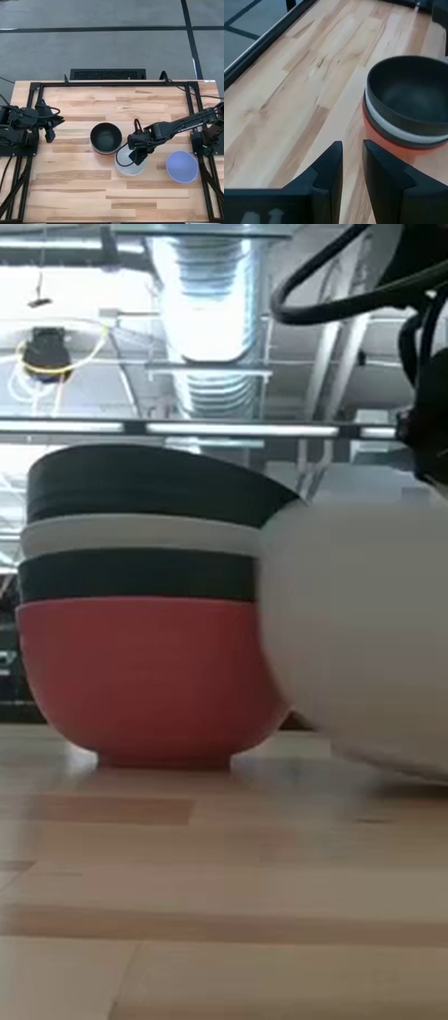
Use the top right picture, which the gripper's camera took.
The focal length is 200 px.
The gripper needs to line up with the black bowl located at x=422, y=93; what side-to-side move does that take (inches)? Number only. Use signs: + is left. -5.5
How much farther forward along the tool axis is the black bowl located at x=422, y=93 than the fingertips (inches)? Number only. 9.1
